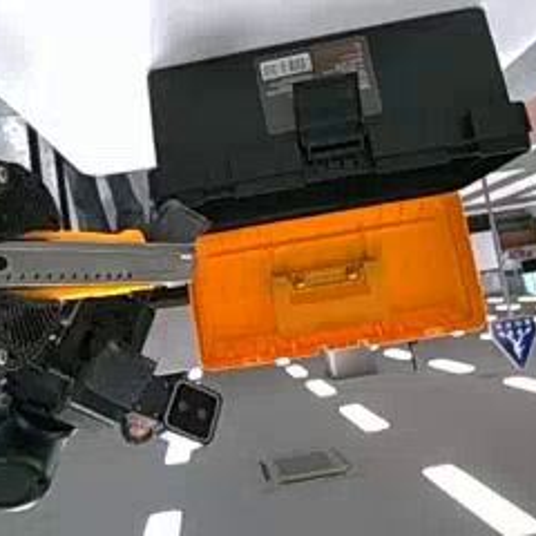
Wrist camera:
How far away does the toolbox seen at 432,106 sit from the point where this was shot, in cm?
44.5 cm.
